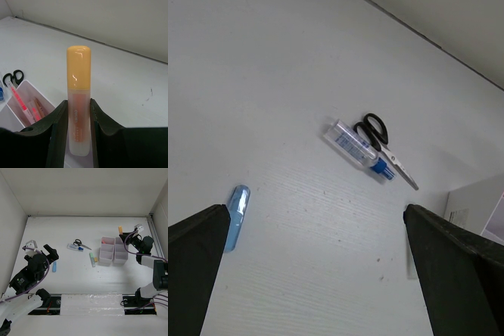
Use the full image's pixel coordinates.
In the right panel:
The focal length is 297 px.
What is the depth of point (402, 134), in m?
0.54
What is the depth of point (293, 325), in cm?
37.1
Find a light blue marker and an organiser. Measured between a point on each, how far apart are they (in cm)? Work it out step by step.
Light blue marker: pixel (238, 206), depth ≈ 37.0 cm
Organiser: pixel (462, 208), depth ≈ 49.2 cm
Difference across the image ≈ 33.8 cm
Depth difference = 49.2 - 37.0 = 12.2 cm
Total distance = sqrt(difference across the image^2 + depth difference^2) = sqrt(33.8^2 + 12.2^2) = 35.9 cm
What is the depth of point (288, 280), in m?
0.38
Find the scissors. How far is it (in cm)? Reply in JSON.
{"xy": [383, 140], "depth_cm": 50.5}
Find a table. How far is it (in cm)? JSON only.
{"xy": [315, 213], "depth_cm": 42.4}
